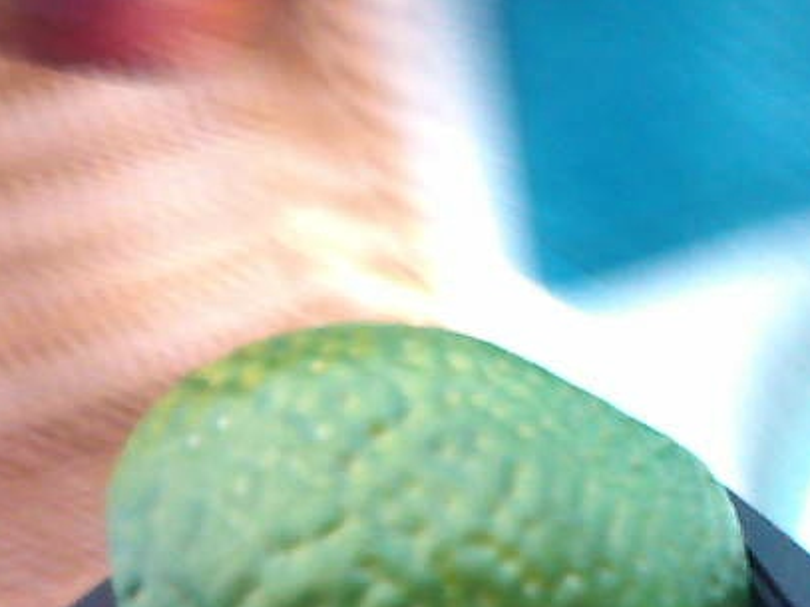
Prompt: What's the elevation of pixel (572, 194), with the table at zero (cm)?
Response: 0.0 centimeters

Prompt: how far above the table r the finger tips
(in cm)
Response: 15.6 centimeters

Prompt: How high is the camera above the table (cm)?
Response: 26.8 centimeters

